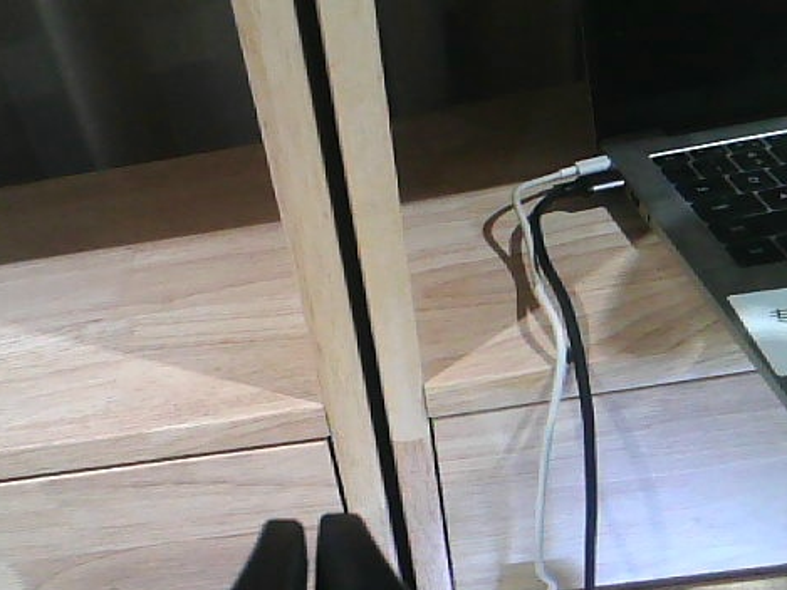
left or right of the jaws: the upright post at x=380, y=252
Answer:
Right, judging by the image.
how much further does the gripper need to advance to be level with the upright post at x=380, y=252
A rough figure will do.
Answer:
Close to 20 cm.
